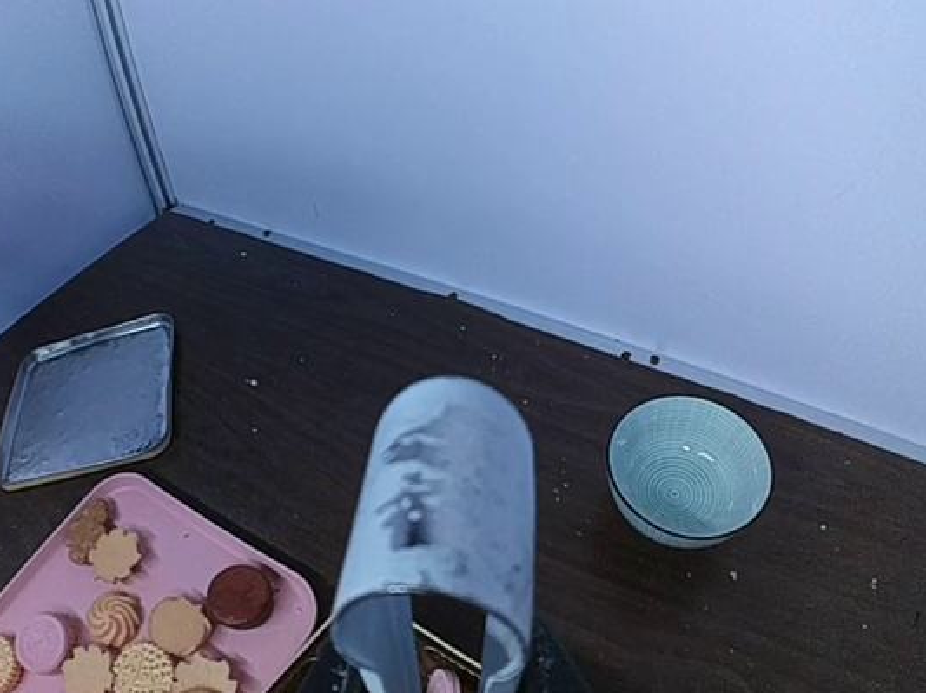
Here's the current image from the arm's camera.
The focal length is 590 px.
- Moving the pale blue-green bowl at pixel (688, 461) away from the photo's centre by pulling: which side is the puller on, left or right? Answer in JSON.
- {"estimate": "right"}
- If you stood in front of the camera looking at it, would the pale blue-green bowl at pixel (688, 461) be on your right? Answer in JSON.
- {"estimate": "no"}
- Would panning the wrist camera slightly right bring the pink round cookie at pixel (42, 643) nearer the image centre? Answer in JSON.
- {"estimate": "no"}
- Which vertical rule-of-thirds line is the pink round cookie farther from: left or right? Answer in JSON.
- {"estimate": "right"}
